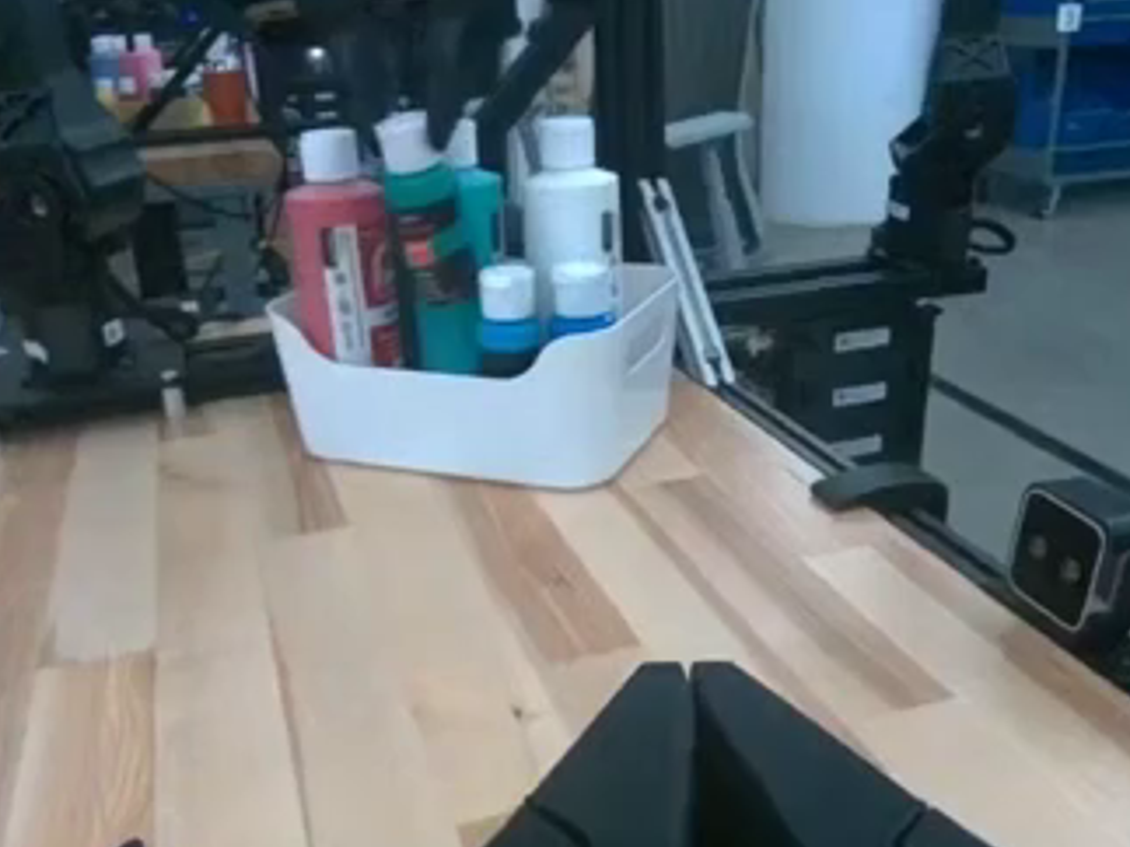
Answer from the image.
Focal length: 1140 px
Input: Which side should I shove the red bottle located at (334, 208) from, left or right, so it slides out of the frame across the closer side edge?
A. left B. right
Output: B
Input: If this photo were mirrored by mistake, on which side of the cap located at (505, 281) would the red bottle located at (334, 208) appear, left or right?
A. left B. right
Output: B
